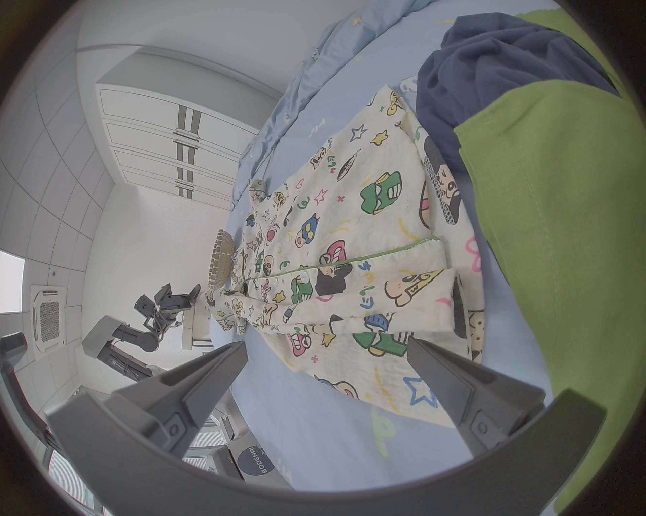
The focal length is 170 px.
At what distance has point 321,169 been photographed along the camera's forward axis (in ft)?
0.782

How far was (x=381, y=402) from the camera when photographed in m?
0.102

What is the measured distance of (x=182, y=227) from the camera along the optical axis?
2.140 m

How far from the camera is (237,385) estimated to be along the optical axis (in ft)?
1.237

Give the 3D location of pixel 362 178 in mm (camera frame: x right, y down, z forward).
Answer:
(42, -84, 172)

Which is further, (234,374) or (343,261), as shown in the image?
(343,261)

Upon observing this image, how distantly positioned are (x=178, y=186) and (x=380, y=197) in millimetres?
2532

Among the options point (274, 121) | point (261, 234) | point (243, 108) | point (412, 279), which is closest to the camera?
point (412, 279)

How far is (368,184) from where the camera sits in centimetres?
16.4

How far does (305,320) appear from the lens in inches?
6.88

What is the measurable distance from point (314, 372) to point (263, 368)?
6.64 inches

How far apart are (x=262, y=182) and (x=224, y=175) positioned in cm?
148.1

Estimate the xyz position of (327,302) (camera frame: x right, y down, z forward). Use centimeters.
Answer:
(0.4, 4.0, 15.8)

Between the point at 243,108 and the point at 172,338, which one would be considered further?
the point at 172,338

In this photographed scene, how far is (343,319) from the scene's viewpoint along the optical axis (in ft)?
0.459

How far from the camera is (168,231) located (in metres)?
2.072

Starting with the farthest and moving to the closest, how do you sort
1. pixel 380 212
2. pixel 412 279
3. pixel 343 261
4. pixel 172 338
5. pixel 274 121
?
pixel 172 338 → pixel 274 121 → pixel 343 261 → pixel 380 212 → pixel 412 279

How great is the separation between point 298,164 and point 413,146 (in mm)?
277

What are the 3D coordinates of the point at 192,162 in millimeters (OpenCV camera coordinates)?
(-1274, -937, 1314)

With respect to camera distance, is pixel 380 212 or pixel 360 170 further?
pixel 360 170

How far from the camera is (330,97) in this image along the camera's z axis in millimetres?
306

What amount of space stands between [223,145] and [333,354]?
5.555 ft

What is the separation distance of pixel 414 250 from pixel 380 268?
31mm
